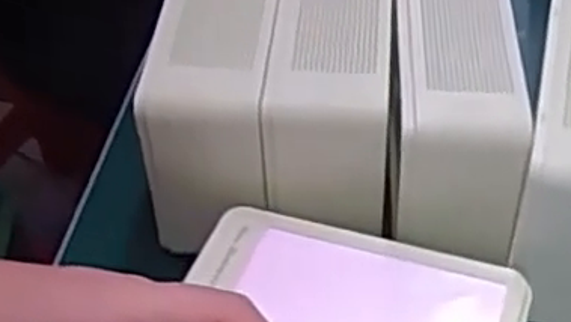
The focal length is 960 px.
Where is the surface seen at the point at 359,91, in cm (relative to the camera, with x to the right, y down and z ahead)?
(3.2, -3.0, 41.0)

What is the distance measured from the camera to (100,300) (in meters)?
0.312

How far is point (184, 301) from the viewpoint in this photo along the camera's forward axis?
30.6cm

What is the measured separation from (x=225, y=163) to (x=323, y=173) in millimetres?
43

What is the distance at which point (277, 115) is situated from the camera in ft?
1.337

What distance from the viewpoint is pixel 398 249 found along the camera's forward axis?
40.9cm

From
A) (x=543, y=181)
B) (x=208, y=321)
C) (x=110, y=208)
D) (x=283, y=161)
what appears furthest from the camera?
(x=110, y=208)

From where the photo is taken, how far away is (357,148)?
408 millimetres

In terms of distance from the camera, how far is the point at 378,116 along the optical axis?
15.78 inches

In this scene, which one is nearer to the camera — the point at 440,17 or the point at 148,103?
the point at 148,103

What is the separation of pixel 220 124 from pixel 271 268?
2.71 inches

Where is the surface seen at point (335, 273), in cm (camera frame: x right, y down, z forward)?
(2.2, 4.9, 41.9)

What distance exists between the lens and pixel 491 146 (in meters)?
0.383

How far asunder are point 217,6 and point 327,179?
0.377 ft

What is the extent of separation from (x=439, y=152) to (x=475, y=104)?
0.082 feet

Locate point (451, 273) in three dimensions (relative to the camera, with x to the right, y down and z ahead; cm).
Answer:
(6.9, 4.7, 39.8)

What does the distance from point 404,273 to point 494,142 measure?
6.9 centimetres

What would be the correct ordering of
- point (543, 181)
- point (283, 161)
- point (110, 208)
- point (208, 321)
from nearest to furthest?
point (208, 321) < point (543, 181) < point (283, 161) < point (110, 208)

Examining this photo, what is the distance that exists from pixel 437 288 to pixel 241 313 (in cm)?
12.3

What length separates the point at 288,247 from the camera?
16.63 inches

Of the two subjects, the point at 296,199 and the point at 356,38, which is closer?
the point at 296,199

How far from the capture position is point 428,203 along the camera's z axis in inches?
16.65

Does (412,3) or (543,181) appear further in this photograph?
(412,3)
